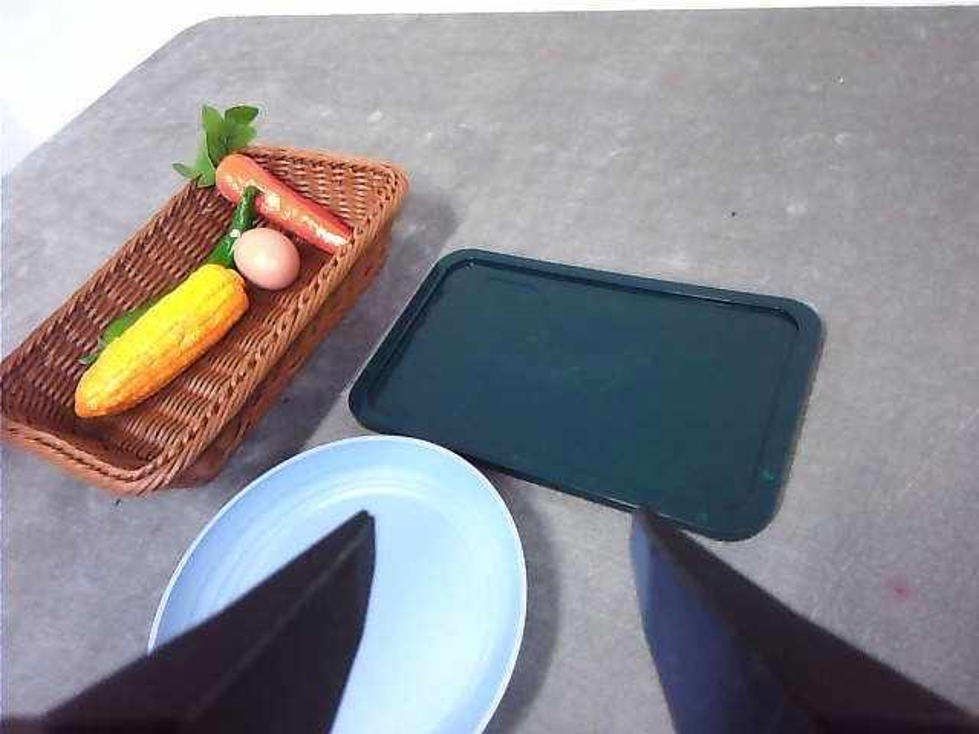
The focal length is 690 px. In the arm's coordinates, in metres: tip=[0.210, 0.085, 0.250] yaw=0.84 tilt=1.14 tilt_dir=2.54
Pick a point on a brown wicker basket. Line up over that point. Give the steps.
Brown wicker basket: pixel (178, 450)
Spot straight below the gripper: below the picture
Offset right in the picture ≈ -0.227 m
Offset up in the picture ≈ 0.167 m
Picture right, in the arm's axes = (cos(yaw), sin(yaw)) = (cos(0.84), sin(0.84)) = (0.667, 0.745)
Picture up, in the arm's axes = (-sin(yaw), cos(yaw)) = (-0.745, 0.667)
Move = offset right · picture right + offset up · picture up = -0.227 · (0.667, 0.745) + 0.167 · (-0.745, 0.667) = (-0.276, -0.058) m
Goal = tip + move = (0.210, 0.085) + (-0.276, -0.058) = (-0.066, 0.027) m
Distance to move = √((-0.276)² + (-0.058)²) = 0.282 m
Lined up before moving (within 0.02 m)? 0.282 ≥ 0.02, so no
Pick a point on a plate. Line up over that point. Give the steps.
Plate: pixel (444, 630)
Spot straight below the gripper: below the picture
Offset right in the picture ≈ -0.090 m
Offset up in the picture ≈ 0.079 m
Picture right, in the arm's axes = (cos(yaw), sin(yaw)) = (cos(0.84), sin(0.84)) = (0.667, 0.745)
Picture up, in the arm's axes = (-sin(yaw), cos(yaw)) = (-0.745, 0.667)
Move = offset right · picture right + offset up · picture up = -0.090 · (0.667, 0.745) + 0.079 · (-0.745, 0.667) = (-0.119, -0.014) m
Goal = tip + move = (0.210, 0.085) + (-0.119, -0.014) = (0.091, 0.071) m
Distance to move = √((-0.119)² + (-0.014)²) = 0.120 m
Lined up before moving (within 0.02 m)? 0.120 ≥ 0.02, so no
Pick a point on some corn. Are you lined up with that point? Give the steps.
Corn: pixel (199, 312)
Spot straight below the gripper: below the picture
Offset right in the picture ≈ -0.259 m
Offset up in the picture ≈ 0.293 m
Picture right, in the arm's axes = (cos(yaw), sin(yaw)) = (cos(0.84), sin(0.84)) = (0.667, 0.745)
Picture up, in the arm's axes = (-sin(yaw), cos(yaw)) = (-0.745, 0.667)
Move = offset right · picture right + offset up · picture up = -0.259 · (0.667, 0.745) + 0.293 · (-0.745, 0.667) = (-0.391, 0.002) m
Goal = tip + move = (0.210, 0.085) + (-0.391, 0.002) = (-0.181, 0.087) m
Distance to move = √((-0.391)² + 0.002²) = 0.391 m
Lined up (within 0.02 m)? 0.391 ≥ 0.02, so no
